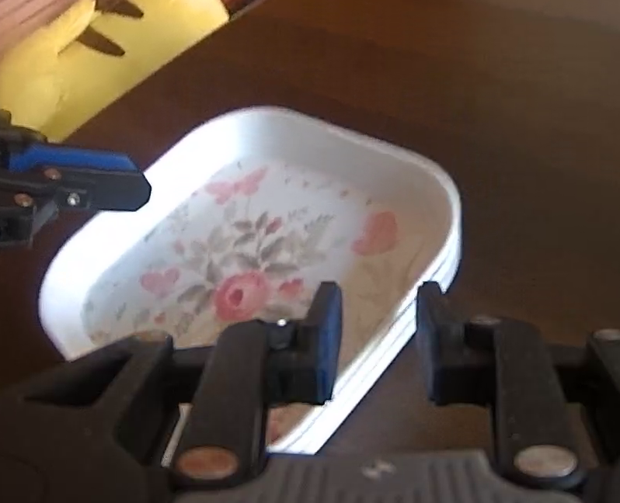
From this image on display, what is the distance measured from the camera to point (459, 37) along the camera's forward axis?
1.125ft

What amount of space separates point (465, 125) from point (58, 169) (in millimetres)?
199

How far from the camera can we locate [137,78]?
0.72m

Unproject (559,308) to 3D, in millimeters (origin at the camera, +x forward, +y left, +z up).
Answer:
(204, -93, -24)

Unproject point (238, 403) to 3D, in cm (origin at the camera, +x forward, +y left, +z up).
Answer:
(7.5, 1.0, -2.0)

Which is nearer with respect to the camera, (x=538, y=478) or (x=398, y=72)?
(x=538, y=478)

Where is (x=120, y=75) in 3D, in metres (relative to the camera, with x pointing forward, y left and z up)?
(0.713, 0.258, 0.225)

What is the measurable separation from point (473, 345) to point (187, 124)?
11.90 inches

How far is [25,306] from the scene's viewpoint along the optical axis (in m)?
0.28

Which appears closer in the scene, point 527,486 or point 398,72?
point 527,486

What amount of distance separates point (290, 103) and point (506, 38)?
5.63 inches

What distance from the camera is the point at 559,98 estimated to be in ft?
0.92

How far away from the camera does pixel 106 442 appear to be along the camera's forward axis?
2.55 inches

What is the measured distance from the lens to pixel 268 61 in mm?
385

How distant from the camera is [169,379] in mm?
89

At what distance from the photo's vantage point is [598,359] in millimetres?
78

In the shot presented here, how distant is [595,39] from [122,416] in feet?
1.12

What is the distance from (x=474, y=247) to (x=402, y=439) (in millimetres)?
94

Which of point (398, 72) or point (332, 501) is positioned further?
point (398, 72)

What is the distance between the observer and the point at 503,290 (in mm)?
217
